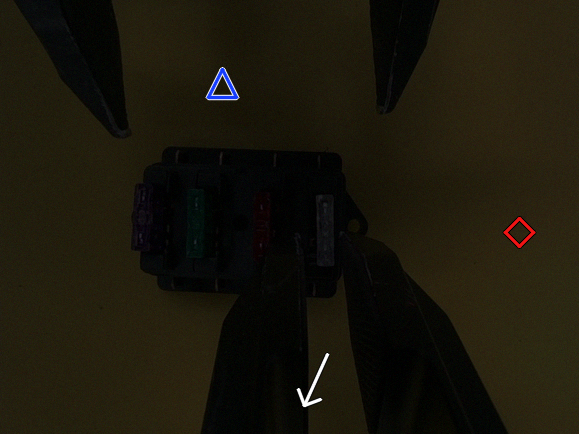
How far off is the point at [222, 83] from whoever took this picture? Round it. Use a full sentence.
The point at [222, 83] appears at a camera distance of 0.13 metres.
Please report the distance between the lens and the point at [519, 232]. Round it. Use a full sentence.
Along the camera's viewing axis, the point at [519, 232] is 0.13 metres out.
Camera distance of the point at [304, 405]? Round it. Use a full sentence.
The scene depth at the point at [304, 405] is 0.06 metres.
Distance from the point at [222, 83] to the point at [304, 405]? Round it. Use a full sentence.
The Euclidean distance from the point at [304, 405] to the point at [222, 83] measures 0.11 metres.
